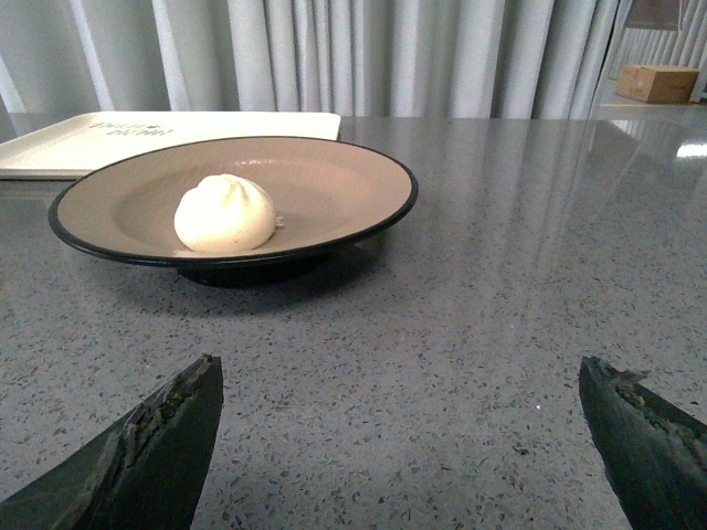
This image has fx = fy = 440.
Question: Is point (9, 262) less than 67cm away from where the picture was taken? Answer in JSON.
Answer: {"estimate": true}

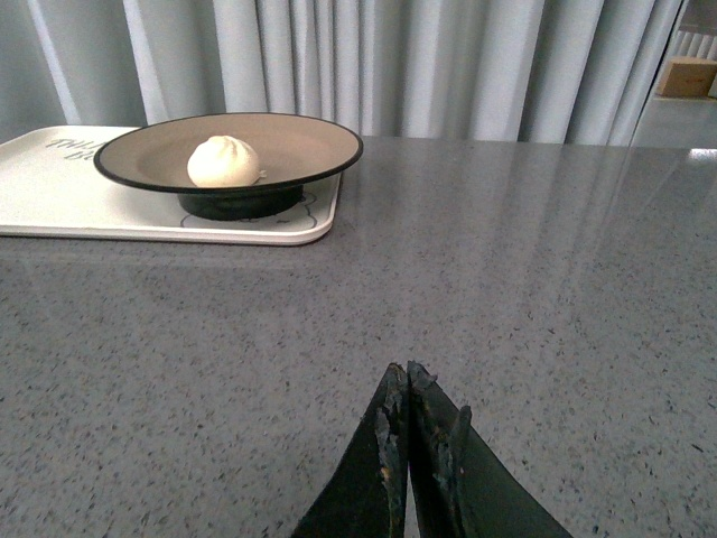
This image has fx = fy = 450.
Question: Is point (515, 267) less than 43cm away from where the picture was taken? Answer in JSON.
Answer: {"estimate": true}

